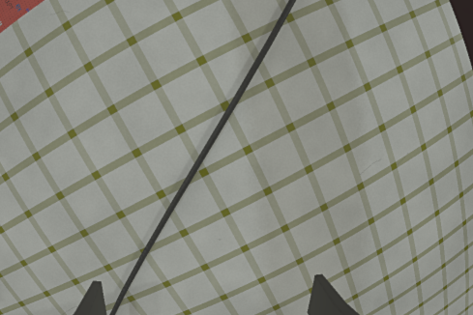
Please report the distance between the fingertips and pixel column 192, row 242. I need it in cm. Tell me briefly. My estimate: 4.3 centimeters.
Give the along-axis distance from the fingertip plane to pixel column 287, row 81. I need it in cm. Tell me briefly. Still 4.1 centimeters.
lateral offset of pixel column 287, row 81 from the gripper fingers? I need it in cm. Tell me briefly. Estimate: 4.0 centimeters right.
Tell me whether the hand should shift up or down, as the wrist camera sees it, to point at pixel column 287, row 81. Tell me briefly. Looks like up.
